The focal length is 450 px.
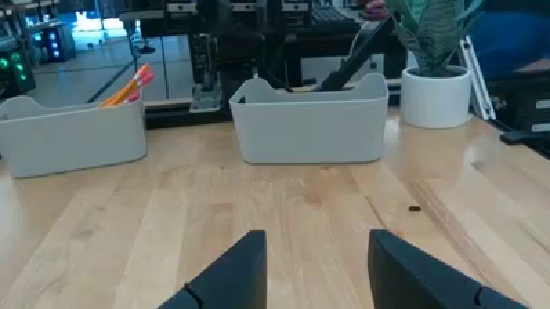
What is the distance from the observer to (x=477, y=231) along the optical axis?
39.6 centimetres

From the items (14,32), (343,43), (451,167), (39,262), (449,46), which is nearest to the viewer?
(39,262)

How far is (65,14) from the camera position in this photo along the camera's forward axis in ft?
17.473

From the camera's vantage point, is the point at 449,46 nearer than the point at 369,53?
Yes

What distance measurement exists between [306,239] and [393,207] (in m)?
0.102

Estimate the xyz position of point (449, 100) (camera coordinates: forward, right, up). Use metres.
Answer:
(0.632, 0.247, 0.077)

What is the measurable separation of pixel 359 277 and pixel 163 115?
1.646 ft

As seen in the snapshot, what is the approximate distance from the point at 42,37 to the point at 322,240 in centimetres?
594.1

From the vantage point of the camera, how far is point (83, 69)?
5.308 m

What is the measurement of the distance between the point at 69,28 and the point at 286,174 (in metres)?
5.743

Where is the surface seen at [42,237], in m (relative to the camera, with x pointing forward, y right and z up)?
(0.447, -0.235, -0.085)

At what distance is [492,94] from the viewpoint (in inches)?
30.14

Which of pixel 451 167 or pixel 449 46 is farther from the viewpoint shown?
pixel 449 46

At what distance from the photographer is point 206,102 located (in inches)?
30.38

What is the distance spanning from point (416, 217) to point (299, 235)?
115 millimetres

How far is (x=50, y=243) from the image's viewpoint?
435 mm

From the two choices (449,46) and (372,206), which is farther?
(449,46)

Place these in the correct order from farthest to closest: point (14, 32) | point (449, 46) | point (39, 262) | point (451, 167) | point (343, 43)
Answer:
point (14, 32), point (343, 43), point (449, 46), point (451, 167), point (39, 262)

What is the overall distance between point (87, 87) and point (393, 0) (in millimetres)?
4536

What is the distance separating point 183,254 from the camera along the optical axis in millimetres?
401

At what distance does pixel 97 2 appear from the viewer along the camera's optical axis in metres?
5.237

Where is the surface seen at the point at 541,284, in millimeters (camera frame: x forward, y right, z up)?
(324, 198, -97)

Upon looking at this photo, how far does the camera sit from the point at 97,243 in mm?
431
